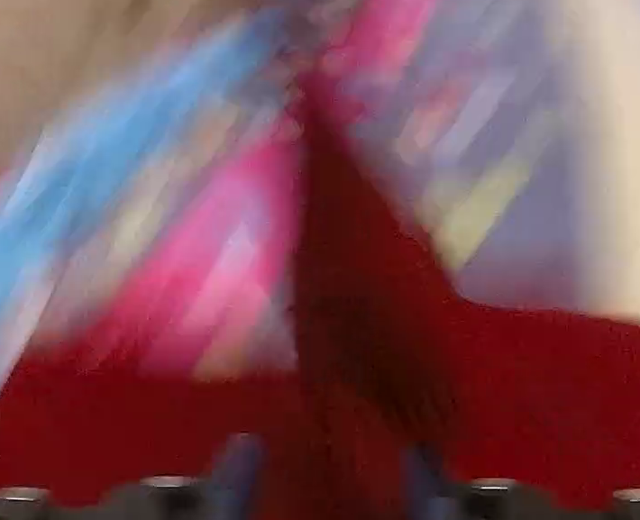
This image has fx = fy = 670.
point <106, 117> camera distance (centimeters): 74.5
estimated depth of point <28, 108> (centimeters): 175.8
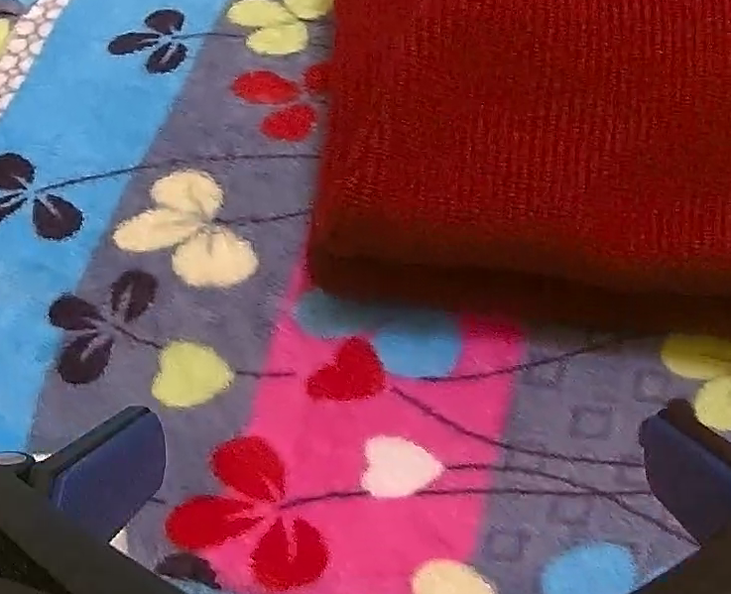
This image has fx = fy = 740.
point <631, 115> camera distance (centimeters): 30.3
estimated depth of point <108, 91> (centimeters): 40.0
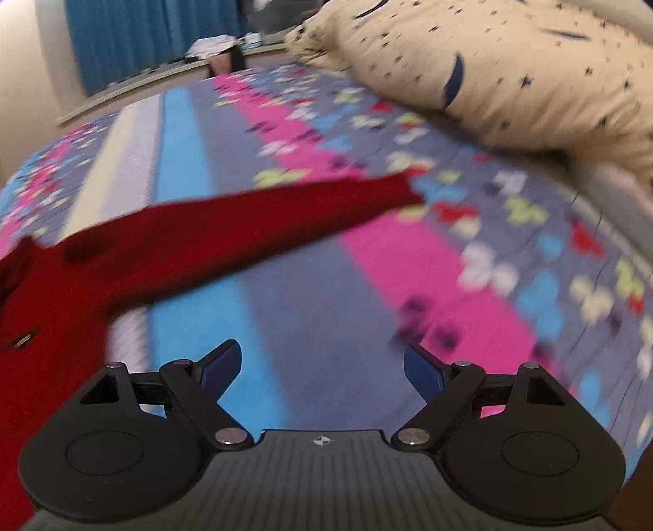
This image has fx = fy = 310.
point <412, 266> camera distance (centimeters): 31.0
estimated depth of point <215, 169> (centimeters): 49.4
